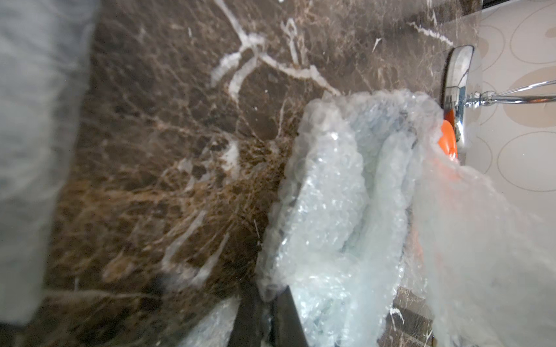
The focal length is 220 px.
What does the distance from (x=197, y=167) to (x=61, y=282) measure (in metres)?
0.050

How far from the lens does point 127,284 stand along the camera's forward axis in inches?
2.79

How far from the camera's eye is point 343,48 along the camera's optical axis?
14.2 cm

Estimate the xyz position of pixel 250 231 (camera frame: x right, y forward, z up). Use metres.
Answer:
(-0.013, 0.104, -0.026)

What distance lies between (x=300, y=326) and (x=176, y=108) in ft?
0.260

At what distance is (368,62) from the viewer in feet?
0.544

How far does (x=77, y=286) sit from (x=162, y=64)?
0.070 metres

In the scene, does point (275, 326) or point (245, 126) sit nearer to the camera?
point (275, 326)

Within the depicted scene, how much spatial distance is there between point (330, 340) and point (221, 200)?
3.27 inches

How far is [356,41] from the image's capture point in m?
0.152

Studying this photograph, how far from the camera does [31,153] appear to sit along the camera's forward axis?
3.7 cm

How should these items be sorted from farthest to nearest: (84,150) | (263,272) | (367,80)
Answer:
(367,80), (263,272), (84,150)

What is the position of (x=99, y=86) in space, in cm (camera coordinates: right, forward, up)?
(-5.3, 6.0, 2.4)

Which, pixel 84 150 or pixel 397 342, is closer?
pixel 84 150

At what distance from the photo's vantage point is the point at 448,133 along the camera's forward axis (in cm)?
26.7

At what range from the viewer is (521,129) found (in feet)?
1.494

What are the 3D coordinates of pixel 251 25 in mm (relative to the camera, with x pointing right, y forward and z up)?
(-12, 94, 61)

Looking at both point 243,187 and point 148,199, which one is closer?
point 148,199

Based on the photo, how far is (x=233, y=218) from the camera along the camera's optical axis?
9.7 cm

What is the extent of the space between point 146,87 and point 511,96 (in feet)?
1.373

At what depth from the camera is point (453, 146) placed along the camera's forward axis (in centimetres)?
28.7

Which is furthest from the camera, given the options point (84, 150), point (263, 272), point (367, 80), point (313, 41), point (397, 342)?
point (397, 342)

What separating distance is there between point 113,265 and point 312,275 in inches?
2.92
